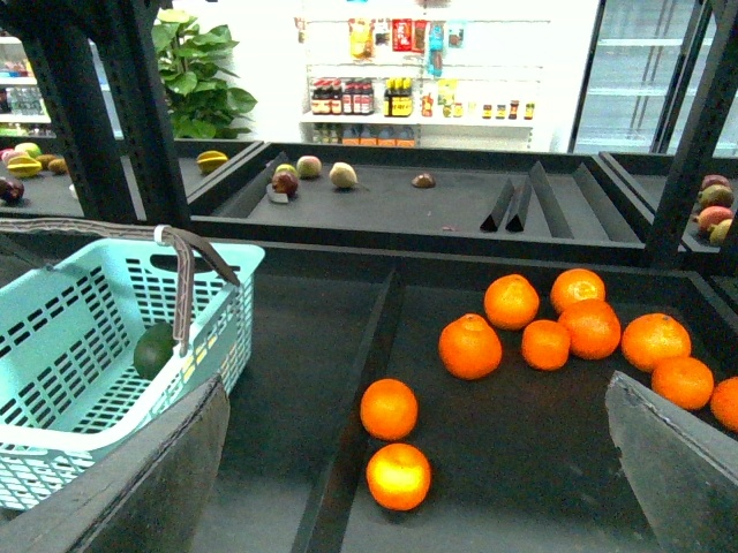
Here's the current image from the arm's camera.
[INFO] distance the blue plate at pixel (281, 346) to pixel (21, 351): blue plate not visible
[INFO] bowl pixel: not found
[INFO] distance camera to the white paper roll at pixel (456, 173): no white paper roll in view
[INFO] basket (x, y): (69, 346)
